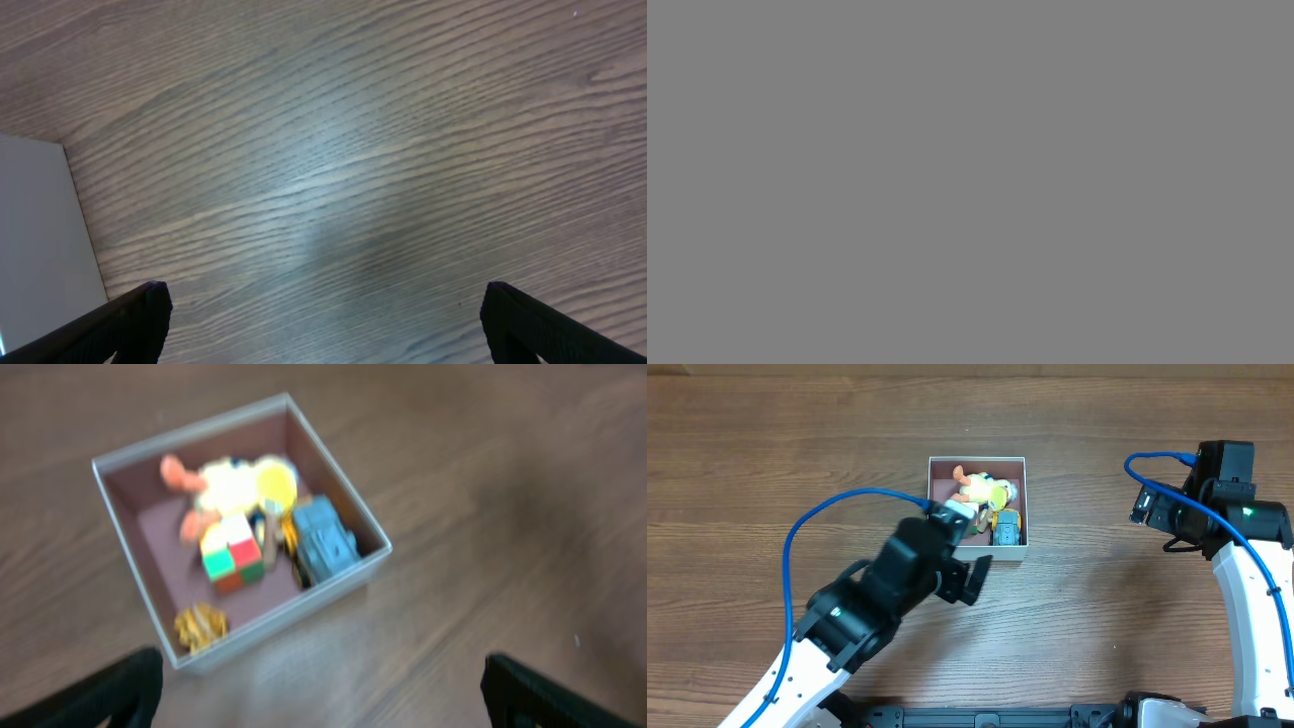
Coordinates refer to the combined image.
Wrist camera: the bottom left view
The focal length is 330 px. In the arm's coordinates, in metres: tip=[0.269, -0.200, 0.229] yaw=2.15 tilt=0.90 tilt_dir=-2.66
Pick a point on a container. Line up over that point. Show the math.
Container: at (302, 605)
Where the gripper would land: (290, 688)
Gap right in the picture ≈ 0.003 m
Gap up in the picture ≈ 0.060 m
Picture right, in the arm's axes = (cos(yaw), sin(yaw)) = (cos(2.15), sin(2.15)) = (-0.547, 0.837)
Picture up, in the arm's axes = (-sin(yaw), cos(yaw)) = (-0.837, -0.547)
Move = gap right × picture right + gap up × picture up = 0.003 × (-0.547, 0.837) + 0.060 × (-0.837, -0.547) = (-0.052, -0.030) m
Goal = tip + move = (0.269, -0.200) + (-0.052, -0.030) = (0.217, -0.230) m
Distance to move = √((-0.052)² + (-0.030)²) = 0.060 m
Already lined up (within 0.02 m)? 0.060 ≥ 0.02, so no
